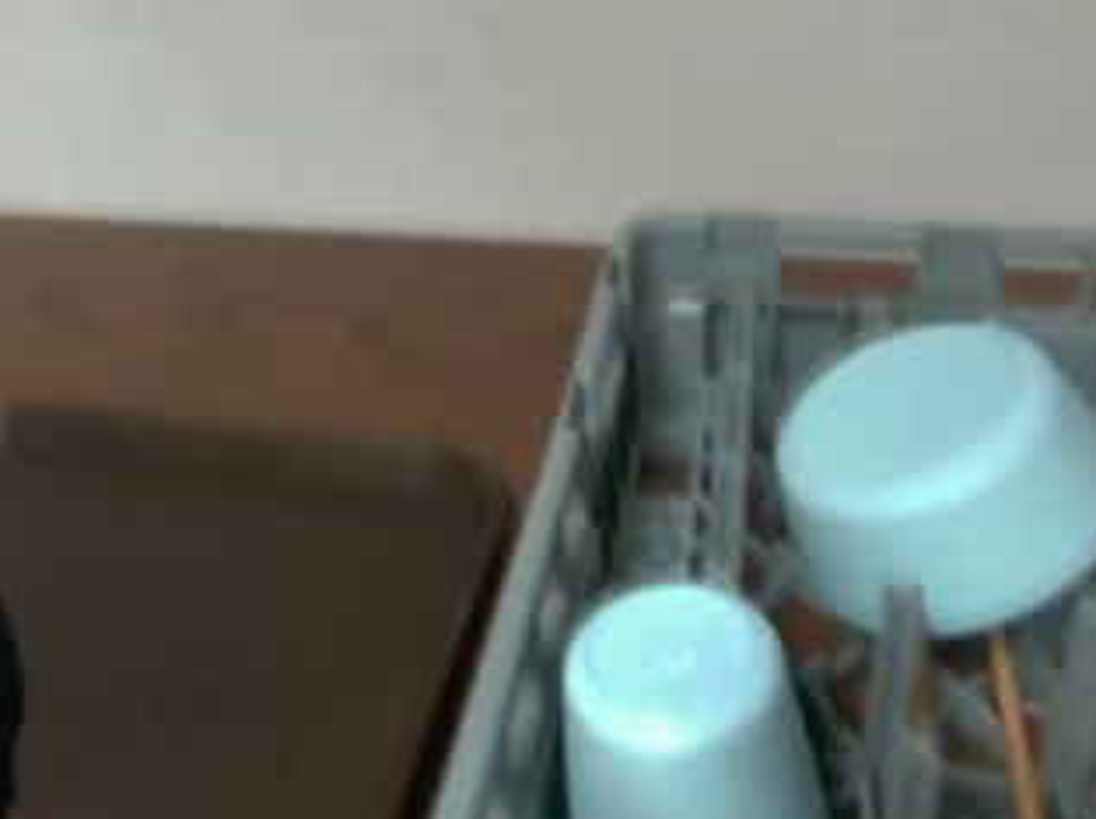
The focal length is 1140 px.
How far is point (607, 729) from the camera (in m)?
0.276
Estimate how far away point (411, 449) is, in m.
0.519
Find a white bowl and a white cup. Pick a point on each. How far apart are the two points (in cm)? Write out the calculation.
White bowl: pixel (950, 460), depth: about 34.5 cm
White cup: pixel (691, 789), depth: about 27.0 cm
Offset across the image: about 11.0 cm
Depth offset = 34.5 - 27.0 = 7.5 cm
Total distance = sqrt(offset across the image^2 + depth offset^2) = sqrt(11.0^2 + 7.5^2) = 13.3 cm
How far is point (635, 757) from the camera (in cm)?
27.1
